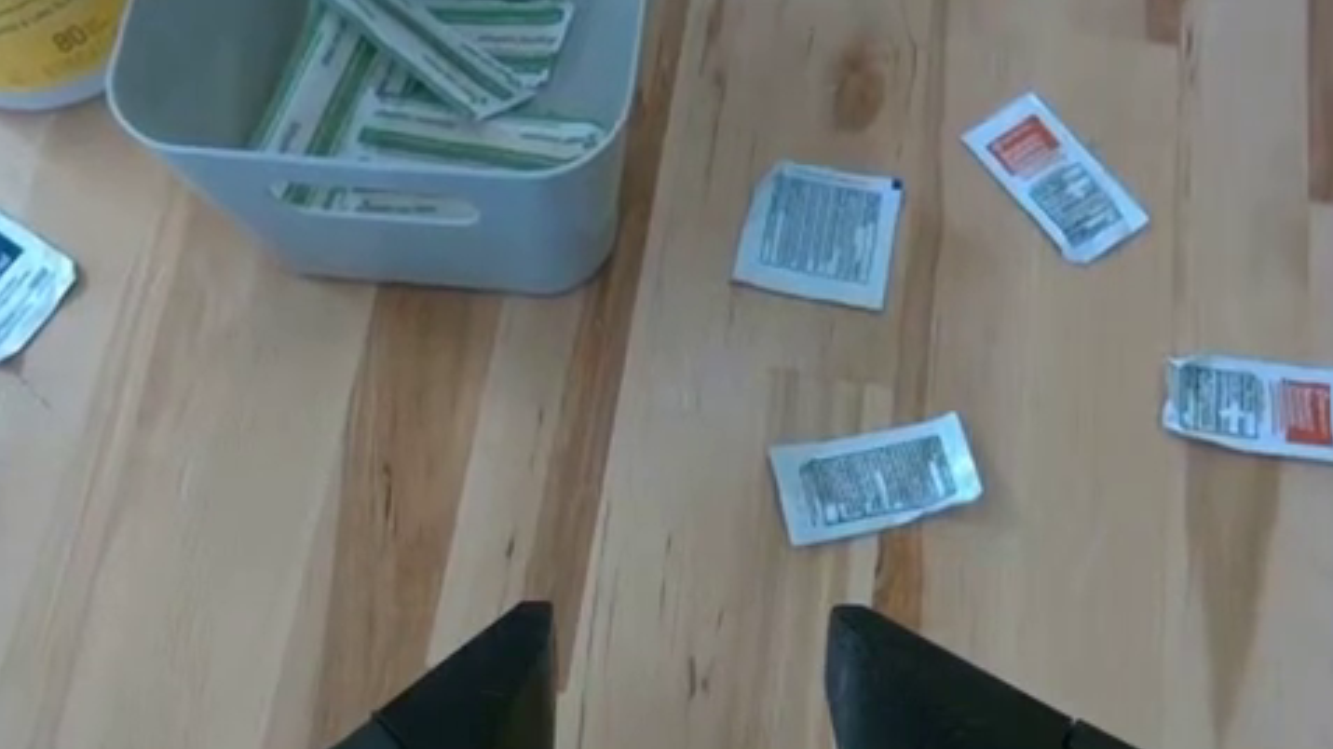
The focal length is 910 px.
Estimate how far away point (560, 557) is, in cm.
28.4
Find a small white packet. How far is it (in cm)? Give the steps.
Location: (1026, 149)
Endpoints: (998, 113), (1114, 245)
Size in the image = sqrt((1114 - 998)^2 + (245 - 113)^2) = 176 px
Real size: about 6.1 cm
Distance = focal length * real size / size in the image = 910 * 6.1 / 176 = 31.5 cm
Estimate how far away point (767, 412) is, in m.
0.293
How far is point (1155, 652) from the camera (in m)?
0.270
